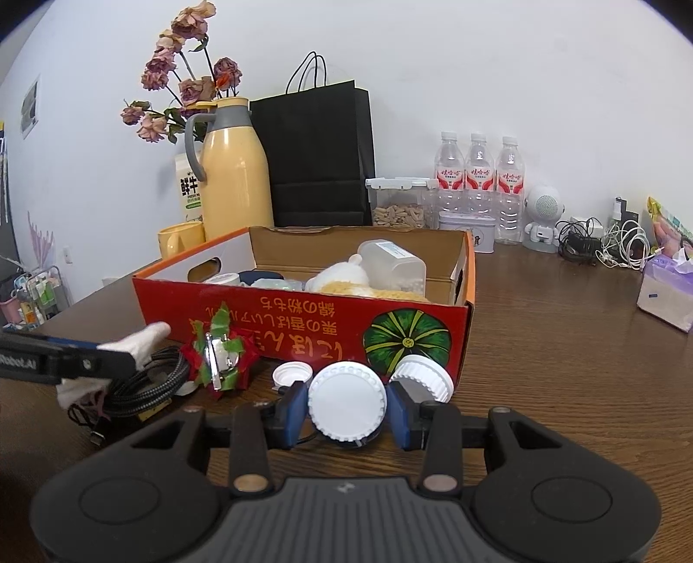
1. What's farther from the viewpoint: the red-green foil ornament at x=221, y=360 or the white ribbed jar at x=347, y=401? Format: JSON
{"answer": "red-green foil ornament"}
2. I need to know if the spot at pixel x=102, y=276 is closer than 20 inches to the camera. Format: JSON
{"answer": false}
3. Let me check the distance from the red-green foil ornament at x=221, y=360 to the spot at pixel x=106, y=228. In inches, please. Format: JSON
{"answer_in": 48.8}
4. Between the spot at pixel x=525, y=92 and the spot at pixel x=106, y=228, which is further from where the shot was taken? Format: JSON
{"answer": "spot at pixel x=106, y=228"}
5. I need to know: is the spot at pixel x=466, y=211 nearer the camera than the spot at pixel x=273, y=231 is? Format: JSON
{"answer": false}
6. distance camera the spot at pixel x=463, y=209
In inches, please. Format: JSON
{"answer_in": 23.1}
